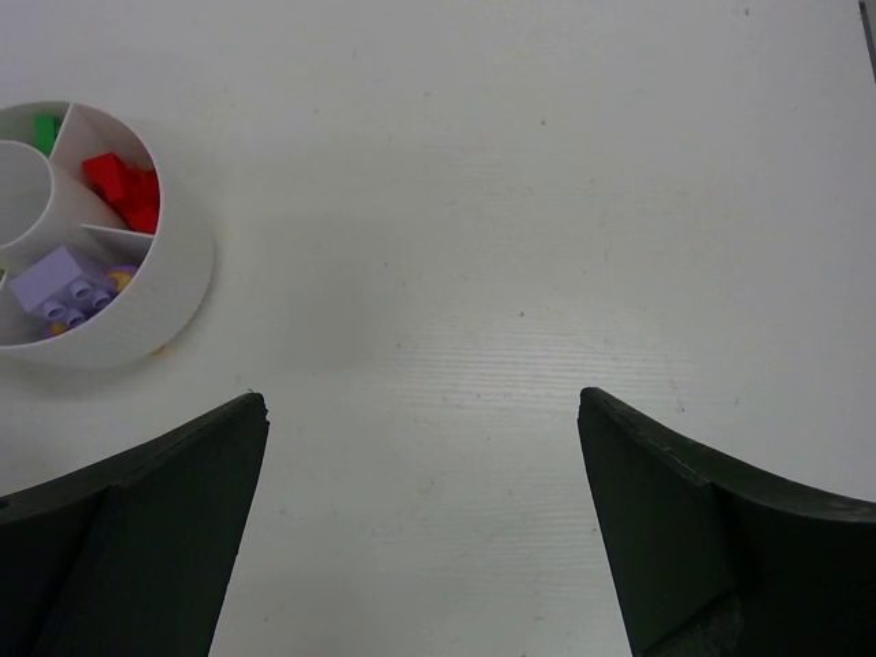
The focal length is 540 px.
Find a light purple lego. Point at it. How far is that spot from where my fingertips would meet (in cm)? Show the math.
Where the fingertips would meet: at (421, 402), depth ~ 14.9 cm
Light purple lego: at (65, 288), depth ~ 26.3 cm
Ahead = object depth - fingertip depth = 26.3 - 14.9 = 11.4 cm
Right of the fingertips ~ -17.9 cm
Down from the fingertips ~ -4.1 cm
Total distance = sqrt(ahead**2 + right**2 + down**2) = sqrt(11.4**2 + (-17.9)**2 + (-4.1)**2) = 21.6 cm
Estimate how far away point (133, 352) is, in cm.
33.7
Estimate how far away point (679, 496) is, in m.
0.09
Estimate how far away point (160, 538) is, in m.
0.09
